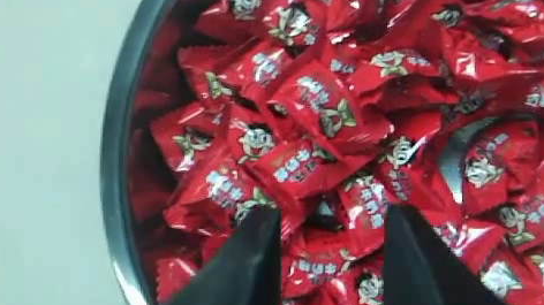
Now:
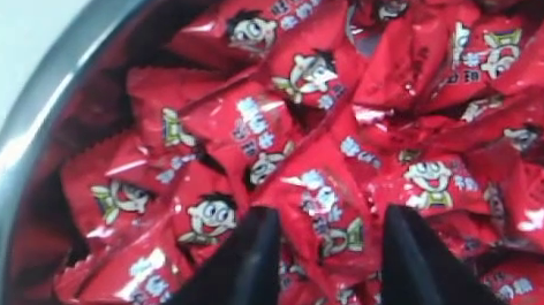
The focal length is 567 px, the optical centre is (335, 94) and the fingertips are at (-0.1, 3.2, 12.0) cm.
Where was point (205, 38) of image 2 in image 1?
[218, 16]
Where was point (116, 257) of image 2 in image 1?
[198, 175]
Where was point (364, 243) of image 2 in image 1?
[356, 120]
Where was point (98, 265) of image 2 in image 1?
[187, 182]
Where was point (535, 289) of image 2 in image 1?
[510, 136]
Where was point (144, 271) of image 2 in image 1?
[218, 178]
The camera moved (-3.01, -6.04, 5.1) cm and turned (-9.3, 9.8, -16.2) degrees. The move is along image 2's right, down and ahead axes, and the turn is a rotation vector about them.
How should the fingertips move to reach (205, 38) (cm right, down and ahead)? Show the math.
In image 1: (218, 16)
Lens distortion: small
With the camera's turn undone = (218, 16) rotated by (9.3, -9.8, 16.2) degrees = (149, -134)
Shift in y = -134 − 38 = -172 px
Pixels from centre = -134 − 94 = -228 px
Depth = (focal length × move down − pixels from centre × move ahead) ÷ shift = (567 × (-6.04) − (-228) × 5.1) ÷ (-172) = (-3424.68 − (-1162.8)) ÷ (-172) = -2261.88 ÷ (-172) = 13.2 cm
Right of the camera = (x − centre x) × depth ÷ focal length = (205 − 335) × 13.2 ÷ 567 = -3.0 cm
Down from the camera = (y − centre y) × depth ÷ focal length = (38 − 94) × 13.2 ÷ 567 = -1.3 cm
From the fingertips = (right, down, depth) − fingertips = (-3.0, -1.3, 13.2) − (-0.1, 3.2, 12.0) = (-2.9, -4.5, 1.2) cm
If I closed now, would that point be between the fingertips? no
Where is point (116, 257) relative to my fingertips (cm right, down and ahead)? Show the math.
In image 1: (198, 175)
Lens distortion: small
With the camera's turn undone = (198, 175) rotated by (9.3, -9.8, 16.2) degrees = (87, 28)
Shift in y = 28 − 257 = -229 px
Pixels from centre = 28 − 94 = -66 px
Depth = (focal length × move down − pixels from centre × move ahead) ÷ shift = (567 × (-6.04) − (-66) × 5.1) ÷ (-229) = (-3424.68 − (-336.6)) ÷ (-229) = -3088.08 ÷ (-229) = 13.5 cm
Right of the camera = (x − centre x) × depth ÷ focal length = (116 − 335) × 13.5 ÷ 567 = -5.2 cm
Down from the camera = (y − centre y) × depth ÷ focal length = (257 − 94) × 13.5 ÷ 567 = 3.9 cm
From the fingertips = (right, down, depth) − fingertips = (-5.2, 3.9, 13.5) − (-0.1, 3.2, 12.0) = (-5.1, 0.7, 1.5) cm
If I closed now, would that point be between the fingertips? no
